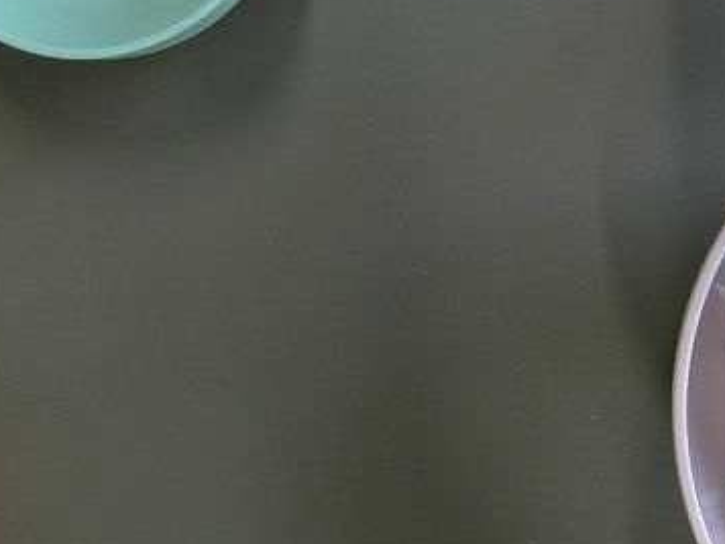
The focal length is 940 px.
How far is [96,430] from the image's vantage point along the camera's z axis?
38.0cm

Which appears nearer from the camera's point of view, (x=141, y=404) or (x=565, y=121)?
(x=565, y=121)

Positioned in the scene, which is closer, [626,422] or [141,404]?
[626,422]

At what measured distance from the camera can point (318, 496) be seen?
36.9 centimetres

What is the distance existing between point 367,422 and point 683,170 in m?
0.15

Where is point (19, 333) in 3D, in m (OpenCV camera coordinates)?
(-0.135, 0.024, 0.383)

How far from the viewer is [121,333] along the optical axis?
0.38 metres

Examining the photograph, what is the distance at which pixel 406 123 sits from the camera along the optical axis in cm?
35.9

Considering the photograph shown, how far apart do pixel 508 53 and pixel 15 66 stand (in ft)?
0.64

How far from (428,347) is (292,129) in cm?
9.9

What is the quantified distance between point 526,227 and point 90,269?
0.17 m

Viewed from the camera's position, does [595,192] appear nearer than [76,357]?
Yes

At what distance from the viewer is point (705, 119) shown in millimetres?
343

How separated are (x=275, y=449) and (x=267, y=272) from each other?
0.07m

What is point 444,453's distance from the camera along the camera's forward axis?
36.1 cm

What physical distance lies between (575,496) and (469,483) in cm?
4.0

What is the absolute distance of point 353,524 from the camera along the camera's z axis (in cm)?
36.7

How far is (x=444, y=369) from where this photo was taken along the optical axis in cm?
36.0

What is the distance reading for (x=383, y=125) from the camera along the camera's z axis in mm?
360

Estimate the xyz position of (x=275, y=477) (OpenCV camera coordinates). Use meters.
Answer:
(-0.033, 0.079, 0.371)

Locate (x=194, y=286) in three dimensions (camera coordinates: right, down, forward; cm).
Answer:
(-6.5, 0.5, 37.3)
